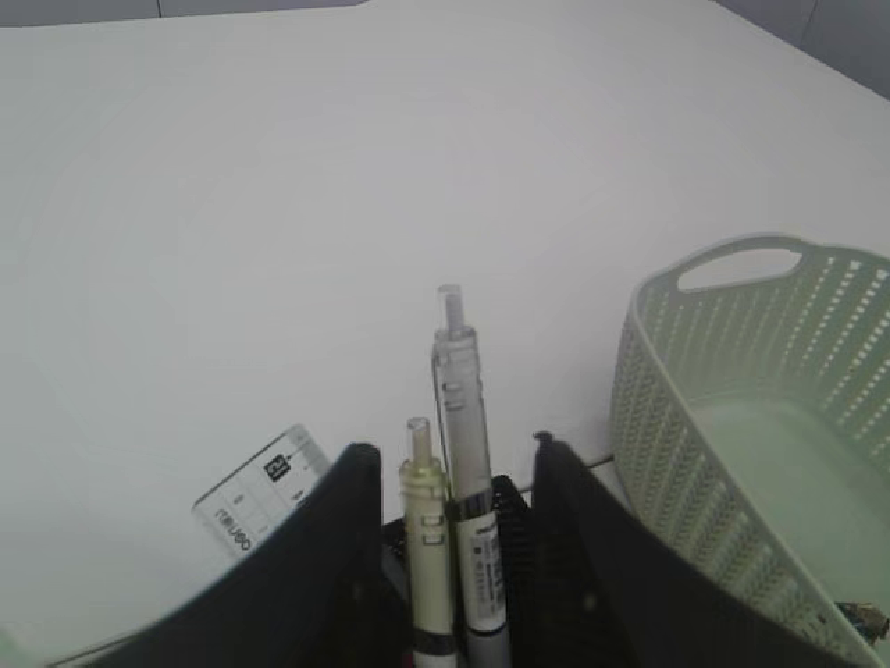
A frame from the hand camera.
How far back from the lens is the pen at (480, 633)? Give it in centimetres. 17.1
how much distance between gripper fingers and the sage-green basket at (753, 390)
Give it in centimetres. 28.9
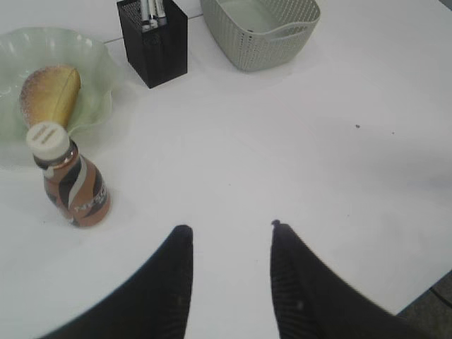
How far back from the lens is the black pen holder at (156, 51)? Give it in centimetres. 49.2
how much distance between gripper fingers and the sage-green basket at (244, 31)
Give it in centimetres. 43.8
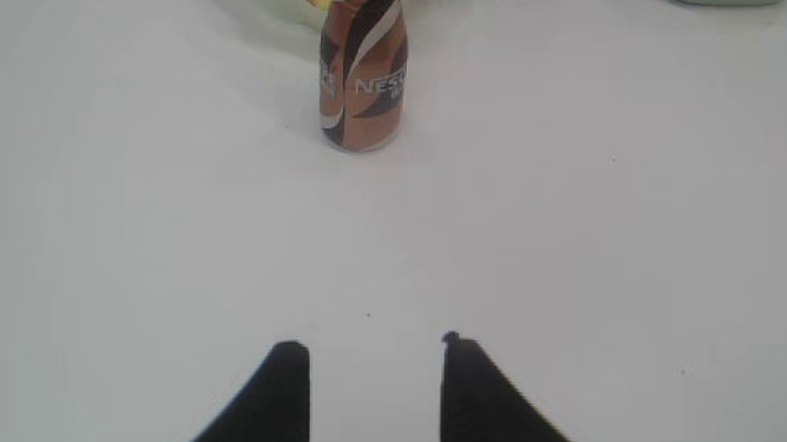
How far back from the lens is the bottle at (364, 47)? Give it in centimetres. 41.0
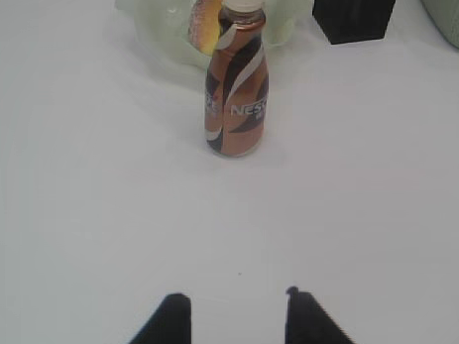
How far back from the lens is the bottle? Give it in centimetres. 41.4
